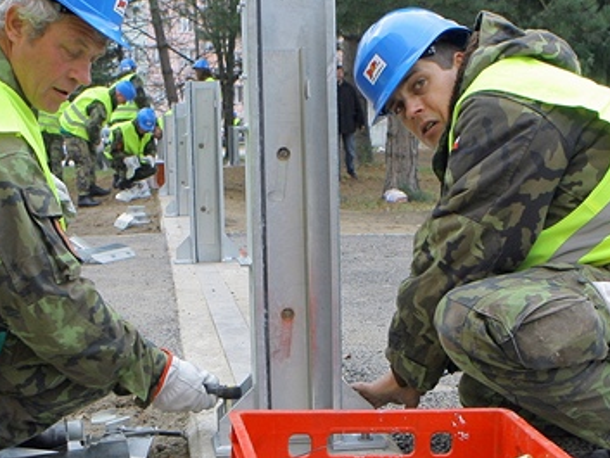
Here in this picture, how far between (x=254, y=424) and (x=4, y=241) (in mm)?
798

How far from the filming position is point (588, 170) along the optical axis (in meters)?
2.61

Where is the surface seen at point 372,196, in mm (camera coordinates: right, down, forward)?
(1048, -511, 15275)

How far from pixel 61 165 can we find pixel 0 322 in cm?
1063

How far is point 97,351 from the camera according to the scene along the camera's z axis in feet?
8.34

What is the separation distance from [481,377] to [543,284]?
309 mm

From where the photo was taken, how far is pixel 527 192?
2.57 meters

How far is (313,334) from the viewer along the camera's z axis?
289 centimetres

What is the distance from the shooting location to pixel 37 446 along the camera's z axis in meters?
3.04

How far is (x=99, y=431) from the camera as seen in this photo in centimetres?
329

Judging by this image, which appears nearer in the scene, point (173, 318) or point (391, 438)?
point (391, 438)

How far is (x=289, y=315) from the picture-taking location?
287 cm

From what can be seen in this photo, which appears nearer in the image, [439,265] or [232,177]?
[439,265]

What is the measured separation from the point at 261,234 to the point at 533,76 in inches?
34.0

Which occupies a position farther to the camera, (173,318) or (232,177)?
(232,177)

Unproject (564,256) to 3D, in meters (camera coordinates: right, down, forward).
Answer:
(0.70, 0.08, 2.68)

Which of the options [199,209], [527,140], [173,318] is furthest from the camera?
[199,209]

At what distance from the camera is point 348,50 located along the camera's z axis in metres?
17.4

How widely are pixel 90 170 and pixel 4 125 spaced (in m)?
11.2

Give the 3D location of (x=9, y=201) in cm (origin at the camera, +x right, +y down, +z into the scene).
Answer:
(-72, -7, 236)

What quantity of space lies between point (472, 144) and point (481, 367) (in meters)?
0.59

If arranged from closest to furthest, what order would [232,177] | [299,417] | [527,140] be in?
[299,417] → [527,140] → [232,177]

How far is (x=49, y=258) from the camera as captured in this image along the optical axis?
2417 mm
